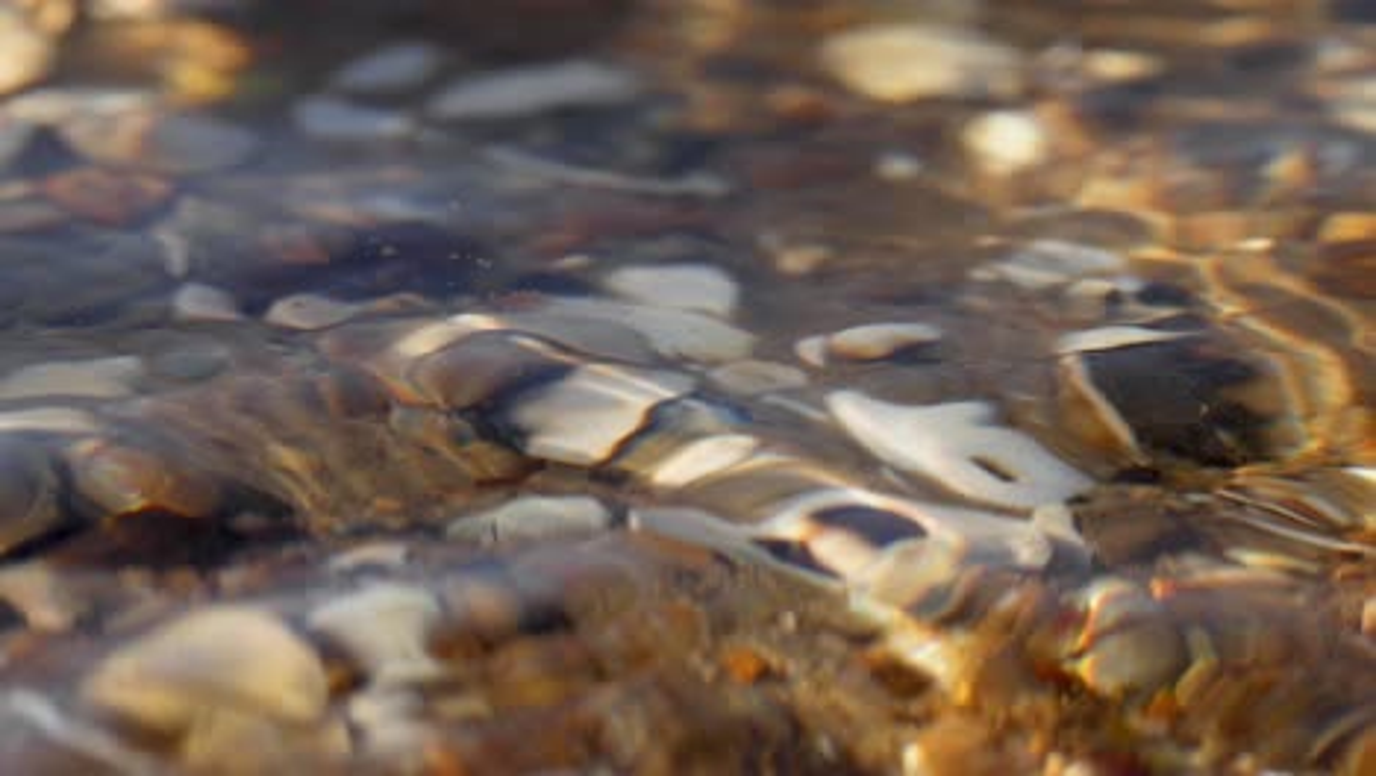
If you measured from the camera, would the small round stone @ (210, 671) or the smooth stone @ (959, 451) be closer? small round stone
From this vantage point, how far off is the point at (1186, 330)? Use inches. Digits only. 18.8
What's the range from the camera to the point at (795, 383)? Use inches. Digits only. 18.1
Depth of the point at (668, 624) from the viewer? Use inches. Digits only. 15.6
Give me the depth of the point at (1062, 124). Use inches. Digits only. 22.6
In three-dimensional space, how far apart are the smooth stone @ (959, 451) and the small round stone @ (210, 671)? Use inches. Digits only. 5.1
